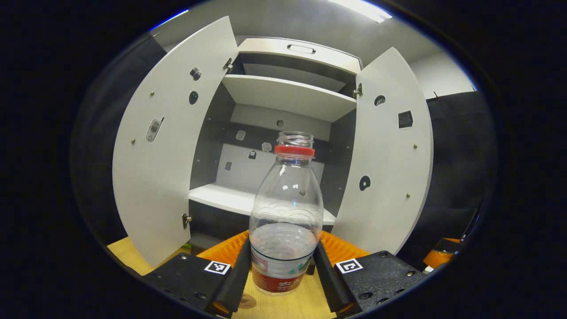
Depth to the point at (382, 101), please. I need it in centimetres. Answer in a sentence.
The estimated depth of the point at (382, 101) from the camera is 25.9 cm.
Please tell me the depth of the point at (202, 119) as seen from the camera. I need it in centimetres. Tell me briefly.
The point at (202, 119) sits 34.3 cm from the camera.
For this image, is the point at (290, 72) less than 30 cm away from the camera?
No.
Relative to the camera, is the point at (366, 169) nearer than the point at (327, 255)?
No.
does the camera sit more than 40 cm from the point at (229, 150)
Yes.
Range to the point at (251, 65), in centimetres? Answer in a sentence.
Seen from the camera, the point at (251, 65) lies at a depth of 48.2 cm.
how far apart the point at (366, 169) and the point at (327, 255)
I need it in centimetres. Answer in a sentence.
In the real scene, the point at (366, 169) and the point at (327, 255) are separated by 29.1 cm, point to point.
